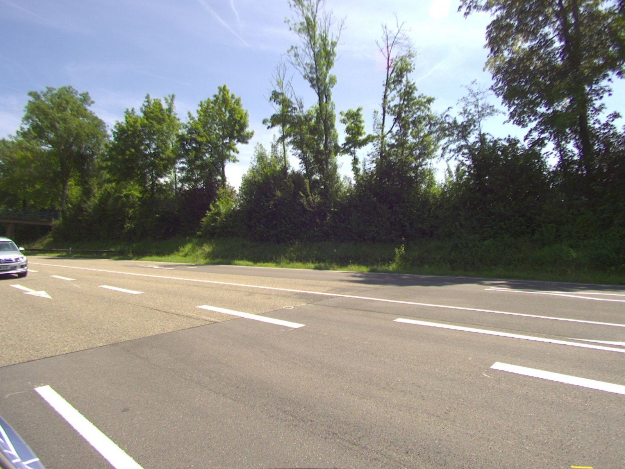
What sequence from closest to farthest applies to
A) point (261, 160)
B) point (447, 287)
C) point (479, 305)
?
point (479, 305) < point (447, 287) < point (261, 160)

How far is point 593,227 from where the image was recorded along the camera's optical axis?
52.1 feet

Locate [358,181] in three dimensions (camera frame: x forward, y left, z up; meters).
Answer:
(23.48, -2.78, 3.09)

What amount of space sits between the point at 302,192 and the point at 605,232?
1650 centimetres

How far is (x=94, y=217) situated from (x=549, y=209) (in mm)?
45307

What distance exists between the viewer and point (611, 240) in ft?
50.0

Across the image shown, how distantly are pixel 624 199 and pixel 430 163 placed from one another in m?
8.63

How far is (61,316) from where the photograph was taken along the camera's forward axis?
24.8ft

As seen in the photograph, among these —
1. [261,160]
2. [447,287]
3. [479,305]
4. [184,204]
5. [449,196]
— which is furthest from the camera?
[184,204]

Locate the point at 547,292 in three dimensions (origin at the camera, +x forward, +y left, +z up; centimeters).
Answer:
(978, -584, -141)

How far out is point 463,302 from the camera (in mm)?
8372

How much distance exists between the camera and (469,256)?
17834mm

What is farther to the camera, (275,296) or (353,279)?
(353,279)

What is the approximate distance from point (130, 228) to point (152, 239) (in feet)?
11.9

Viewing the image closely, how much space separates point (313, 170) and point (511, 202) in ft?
42.8

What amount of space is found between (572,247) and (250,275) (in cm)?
1320

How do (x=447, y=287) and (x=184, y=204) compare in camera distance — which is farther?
(x=184, y=204)

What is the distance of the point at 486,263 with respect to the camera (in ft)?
56.7

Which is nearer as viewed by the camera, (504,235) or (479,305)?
(479,305)

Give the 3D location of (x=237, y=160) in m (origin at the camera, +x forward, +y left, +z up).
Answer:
(40.54, 7.85, 7.51)

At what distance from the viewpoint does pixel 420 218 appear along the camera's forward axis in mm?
20752

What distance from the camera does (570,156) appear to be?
18.0 meters

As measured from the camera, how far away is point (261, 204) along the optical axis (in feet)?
93.0
